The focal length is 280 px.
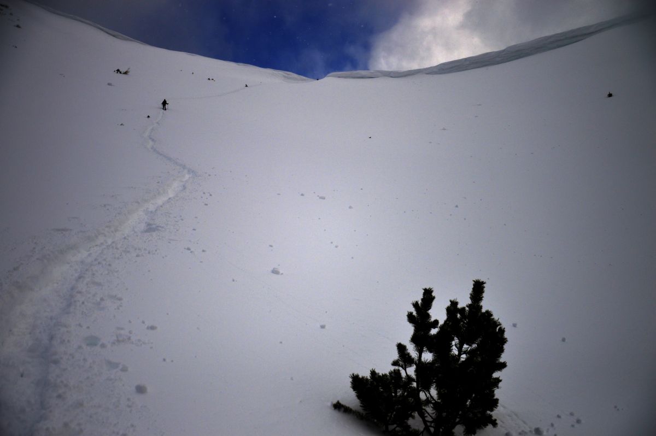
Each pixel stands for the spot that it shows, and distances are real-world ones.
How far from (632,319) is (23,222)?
1293cm

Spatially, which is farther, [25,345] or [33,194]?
[33,194]

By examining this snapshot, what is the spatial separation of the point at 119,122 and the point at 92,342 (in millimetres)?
14224

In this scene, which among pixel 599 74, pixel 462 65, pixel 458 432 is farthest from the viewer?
pixel 462 65

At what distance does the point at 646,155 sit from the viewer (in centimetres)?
1089

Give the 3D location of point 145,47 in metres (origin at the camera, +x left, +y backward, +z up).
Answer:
(28.96, -43.66, 26.97)

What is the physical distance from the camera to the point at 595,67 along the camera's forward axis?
2047cm

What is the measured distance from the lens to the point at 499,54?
32.1 m

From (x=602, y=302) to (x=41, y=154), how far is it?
16.0 m

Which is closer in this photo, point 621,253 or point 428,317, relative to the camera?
point 428,317

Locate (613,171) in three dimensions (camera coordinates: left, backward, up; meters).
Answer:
(-11.07, -10.69, 1.81)

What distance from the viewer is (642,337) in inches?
222

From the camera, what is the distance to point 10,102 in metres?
12.2

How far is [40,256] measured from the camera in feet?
15.7

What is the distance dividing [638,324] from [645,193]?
6130 mm

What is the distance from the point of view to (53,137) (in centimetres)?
1012

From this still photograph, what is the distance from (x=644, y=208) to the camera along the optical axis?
344 inches

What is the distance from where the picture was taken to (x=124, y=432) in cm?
278

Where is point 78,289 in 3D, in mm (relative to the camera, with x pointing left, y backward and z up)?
(3953, -4367, -1139)

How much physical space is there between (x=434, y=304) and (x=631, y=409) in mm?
3340

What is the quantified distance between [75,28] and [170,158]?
4543 centimetres

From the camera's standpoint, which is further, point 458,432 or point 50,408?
point 458,432

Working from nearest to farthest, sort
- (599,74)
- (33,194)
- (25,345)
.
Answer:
(25,345) → (33,194) → (599,74)
